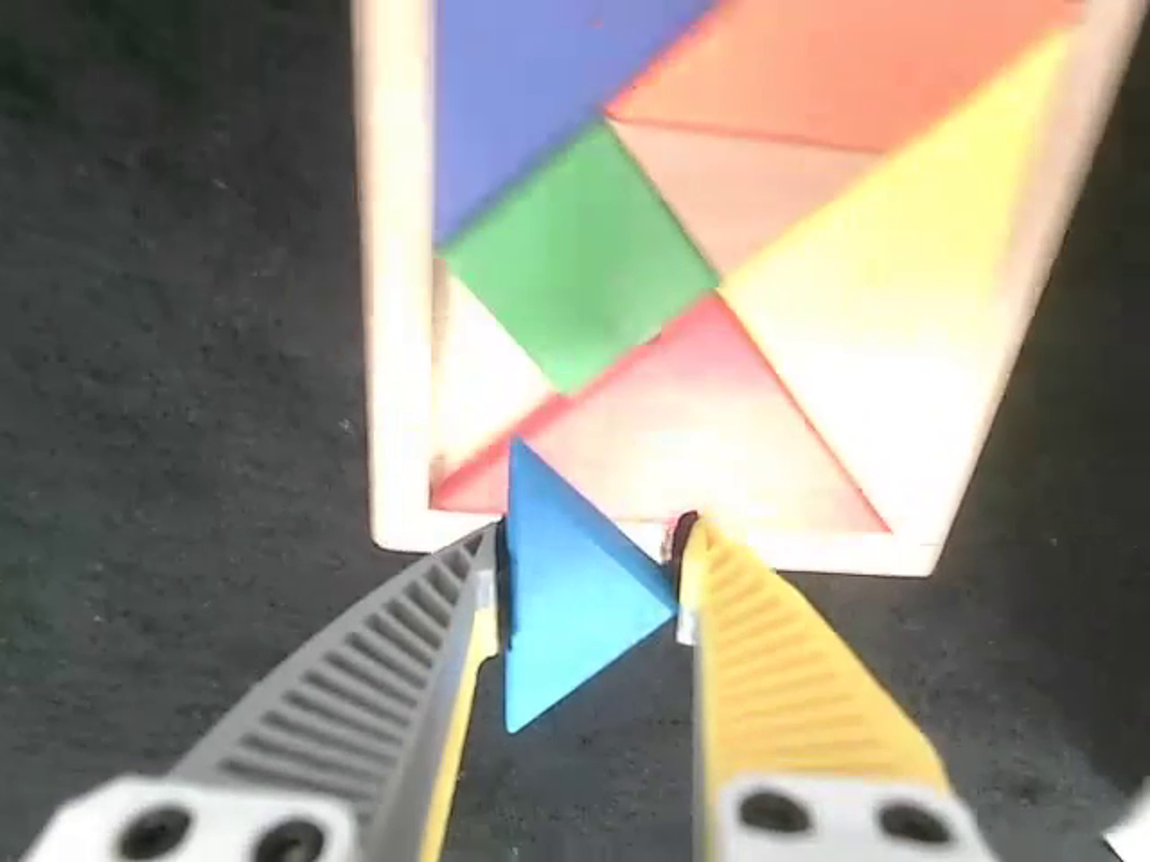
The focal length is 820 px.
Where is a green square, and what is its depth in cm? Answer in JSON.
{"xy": [579, 250], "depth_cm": 14.5}
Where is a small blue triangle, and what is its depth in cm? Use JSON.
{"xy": [566, 609], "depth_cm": 12.4}
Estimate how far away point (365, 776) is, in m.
0.079
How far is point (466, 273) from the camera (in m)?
0.146
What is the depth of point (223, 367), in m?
0.155
